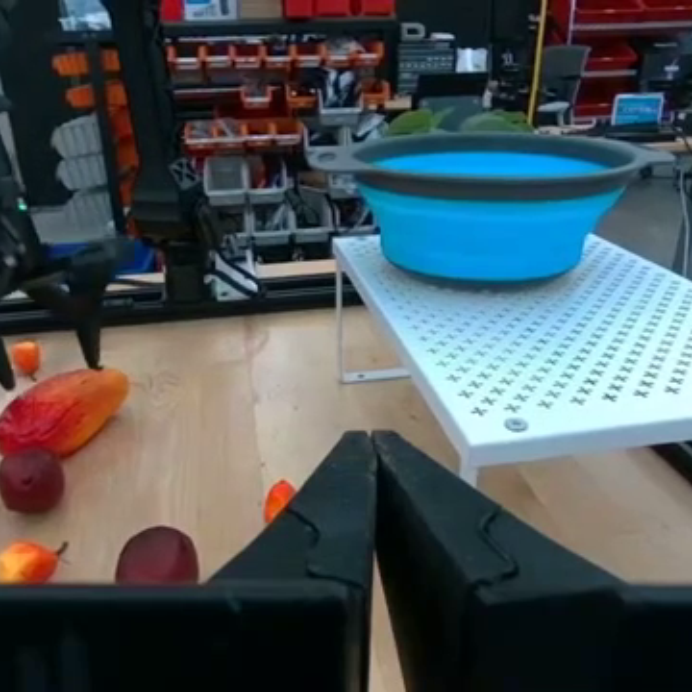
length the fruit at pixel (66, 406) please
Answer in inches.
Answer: about 4.5 inches
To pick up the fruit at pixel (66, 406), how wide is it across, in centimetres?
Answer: about 5.9 centimetres
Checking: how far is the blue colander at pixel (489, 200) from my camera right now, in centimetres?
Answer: about 36.2 centimetres
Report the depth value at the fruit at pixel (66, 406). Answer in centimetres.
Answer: about 48.6 centimetres
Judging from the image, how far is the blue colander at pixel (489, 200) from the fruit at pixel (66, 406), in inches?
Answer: about 13.6 inches
